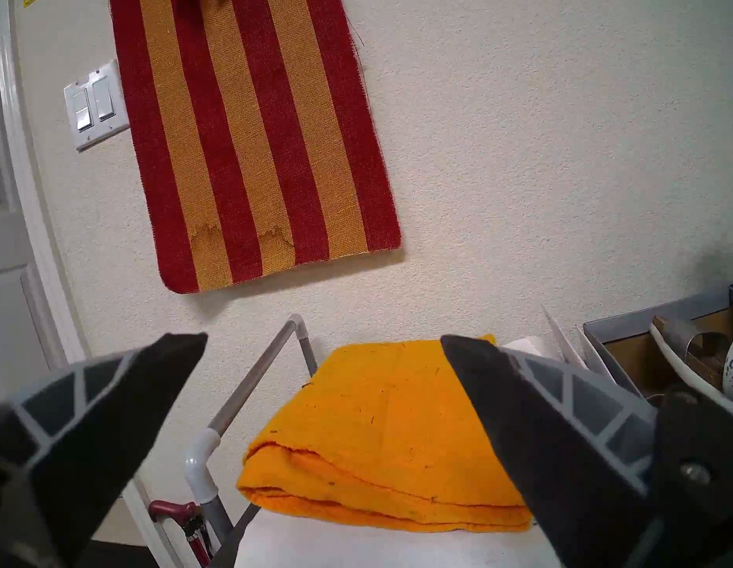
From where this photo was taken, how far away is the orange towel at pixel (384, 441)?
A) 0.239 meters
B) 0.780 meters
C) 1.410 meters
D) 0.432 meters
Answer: A) 0.239 meters
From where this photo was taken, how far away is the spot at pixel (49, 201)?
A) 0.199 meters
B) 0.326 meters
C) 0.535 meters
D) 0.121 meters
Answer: C) 0.535 meters
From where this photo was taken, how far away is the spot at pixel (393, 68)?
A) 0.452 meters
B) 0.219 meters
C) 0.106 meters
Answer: A) 0.452 meters
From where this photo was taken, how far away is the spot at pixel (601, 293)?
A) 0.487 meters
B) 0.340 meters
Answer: A) 0.487 meters
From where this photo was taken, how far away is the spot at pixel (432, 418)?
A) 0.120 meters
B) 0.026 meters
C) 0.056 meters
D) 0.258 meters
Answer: D) 0.258 meters
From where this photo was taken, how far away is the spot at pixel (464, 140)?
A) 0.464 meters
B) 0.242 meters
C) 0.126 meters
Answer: A) 0.464 meters
